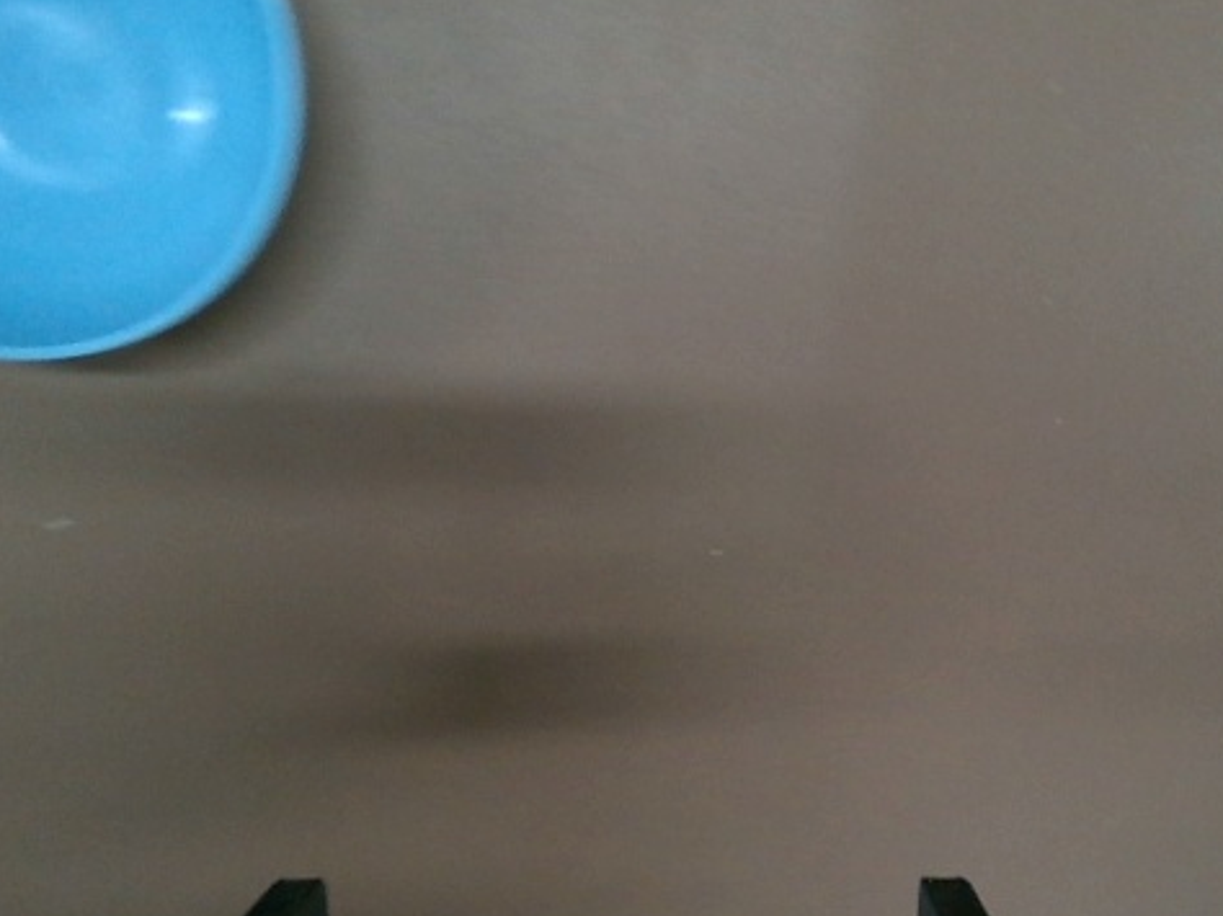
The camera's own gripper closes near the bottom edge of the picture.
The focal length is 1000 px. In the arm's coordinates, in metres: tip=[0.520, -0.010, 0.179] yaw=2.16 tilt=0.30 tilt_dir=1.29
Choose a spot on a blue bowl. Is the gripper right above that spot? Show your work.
Blue bowl: pixel (81, 60)
Spot straight below the gripper: (550, 543)
Error right in the picture ≈ -0.115 m
Error up in the picture ≈ 0.148 m
Picture right, in the arm's axes = (cos(yaw), sin(yaw)) = (cos(2.16), sin(2.16)) = (-0.556, 0.831)
Picture up, in the arm's axes = (-sin(yaw), cos(yaw)) = (-0.831, -0.556)
Move = error right × picture right + error up × picture up = -0.115 × (-0.556, 0.831) + 0.148 × (-0.831, -0.556) = (-0.059, -0.178) m
Goal = tip + move = (0.520, -0.010) + (-0.059, -0.178) = (0.461, -0.188) m
Distance to move = √((-0.059)² + (-0.178)²) = 0.188 m
Lined up (within 0.02 m)? 0.188 ≥ 0.02, so no
